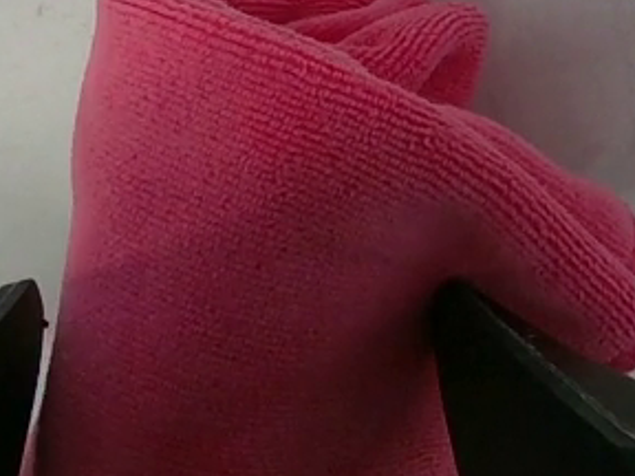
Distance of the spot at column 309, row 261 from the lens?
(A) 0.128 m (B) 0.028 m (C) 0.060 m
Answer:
(A) 0.128 m
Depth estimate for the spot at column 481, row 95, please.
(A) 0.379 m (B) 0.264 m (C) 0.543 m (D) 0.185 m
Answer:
(D) 0.185 m
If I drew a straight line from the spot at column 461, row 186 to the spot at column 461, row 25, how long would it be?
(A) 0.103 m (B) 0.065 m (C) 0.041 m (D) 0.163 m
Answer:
(C) 0.041 m
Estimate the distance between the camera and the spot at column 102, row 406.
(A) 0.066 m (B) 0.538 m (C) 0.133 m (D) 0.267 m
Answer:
(C) 0.133 m
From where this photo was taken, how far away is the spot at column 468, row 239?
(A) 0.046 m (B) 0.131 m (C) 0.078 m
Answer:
(B) 0.131 m
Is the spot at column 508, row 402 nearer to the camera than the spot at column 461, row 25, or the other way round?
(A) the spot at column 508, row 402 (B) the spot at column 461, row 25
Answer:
(A) the spot at column 508, row 402
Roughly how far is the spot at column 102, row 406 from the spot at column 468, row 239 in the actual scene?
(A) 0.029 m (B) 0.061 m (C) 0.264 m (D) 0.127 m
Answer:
(B) 0.061 m
